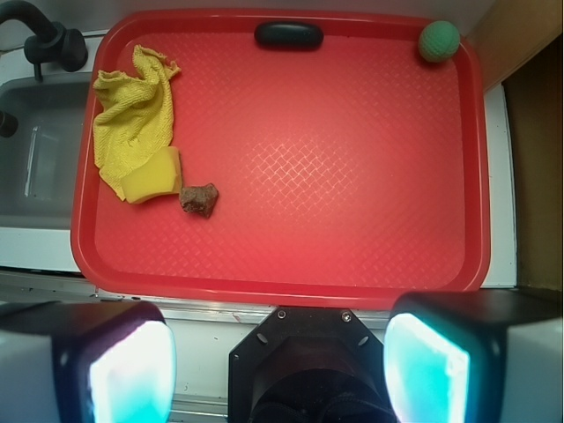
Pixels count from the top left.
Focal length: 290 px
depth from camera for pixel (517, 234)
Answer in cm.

27.6 centimetres.

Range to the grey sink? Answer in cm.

29.7 centimetres.

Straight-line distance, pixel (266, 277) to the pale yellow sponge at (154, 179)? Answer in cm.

13.7 centimetres.

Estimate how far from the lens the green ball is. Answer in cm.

26.4 centimetres.

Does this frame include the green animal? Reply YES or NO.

NO.

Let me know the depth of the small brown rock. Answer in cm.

26.0 centimetres.

